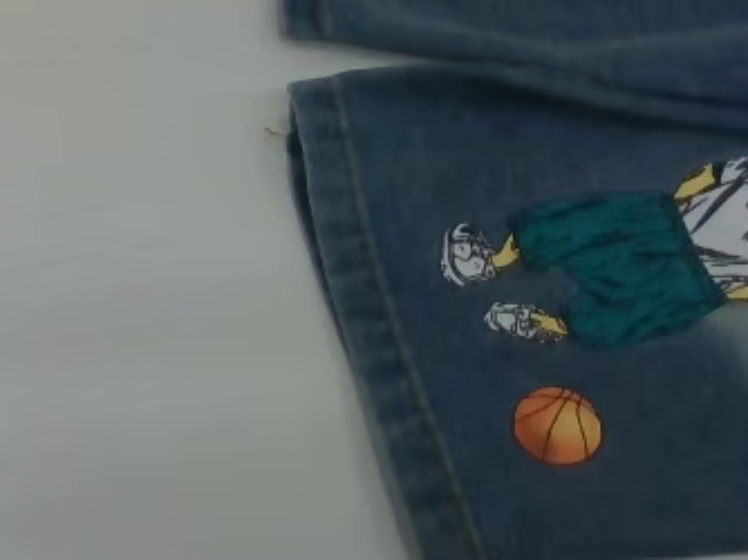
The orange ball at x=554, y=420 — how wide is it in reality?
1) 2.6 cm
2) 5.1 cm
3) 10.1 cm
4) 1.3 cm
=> 1) 2.6 cm
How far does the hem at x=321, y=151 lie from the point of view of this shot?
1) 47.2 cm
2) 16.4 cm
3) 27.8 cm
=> 1) 47.2 cm
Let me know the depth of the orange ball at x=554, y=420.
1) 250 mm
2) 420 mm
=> 2) 420 mm
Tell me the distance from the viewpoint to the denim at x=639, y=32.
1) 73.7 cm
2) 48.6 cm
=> 2) 48.6 cm
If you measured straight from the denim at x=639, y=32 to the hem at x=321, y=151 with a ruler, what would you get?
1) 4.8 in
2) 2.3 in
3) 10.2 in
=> 1) 4.8 in
